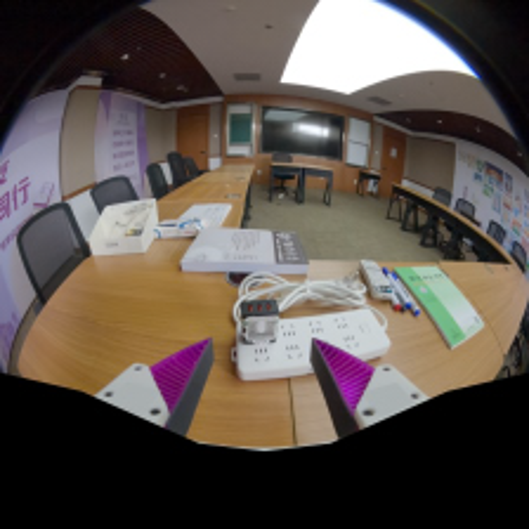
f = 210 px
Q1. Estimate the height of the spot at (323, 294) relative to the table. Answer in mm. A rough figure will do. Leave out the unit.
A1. 24

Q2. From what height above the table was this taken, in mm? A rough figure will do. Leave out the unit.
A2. 251

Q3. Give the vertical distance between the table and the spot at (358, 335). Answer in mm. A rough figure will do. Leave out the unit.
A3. 31

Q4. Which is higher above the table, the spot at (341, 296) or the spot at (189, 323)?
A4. spot at (341, 296)

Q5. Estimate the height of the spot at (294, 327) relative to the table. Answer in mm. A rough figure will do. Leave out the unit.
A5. 30

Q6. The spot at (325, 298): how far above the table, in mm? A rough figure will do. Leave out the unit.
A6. 19

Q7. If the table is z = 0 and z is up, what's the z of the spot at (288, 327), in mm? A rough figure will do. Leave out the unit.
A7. 29

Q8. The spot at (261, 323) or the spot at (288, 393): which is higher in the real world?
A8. spot at (261, 323)

